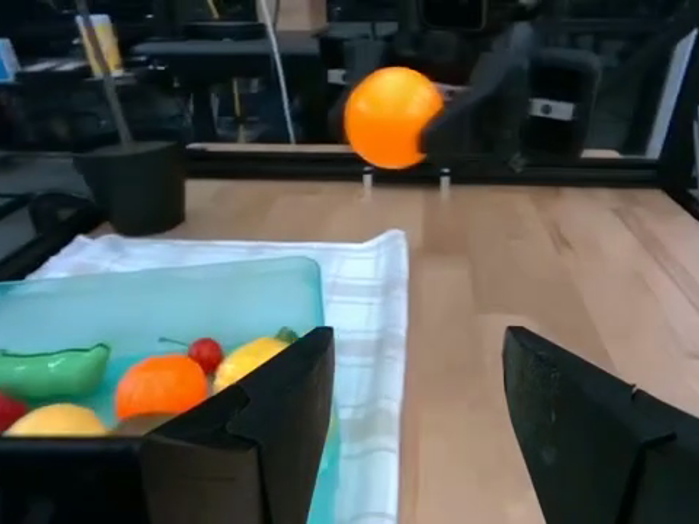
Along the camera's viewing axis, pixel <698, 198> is 57.2 centimeters out.
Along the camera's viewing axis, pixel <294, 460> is 7.4 centimeters out.
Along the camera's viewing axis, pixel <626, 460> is 5.8 centimeters out.
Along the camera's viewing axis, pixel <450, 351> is 35.4 centimeters out.
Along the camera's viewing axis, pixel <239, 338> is 36.5 centimeters out.
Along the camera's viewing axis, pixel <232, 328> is 36.2 centimeters out.
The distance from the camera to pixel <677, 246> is 48.1 centimeters.
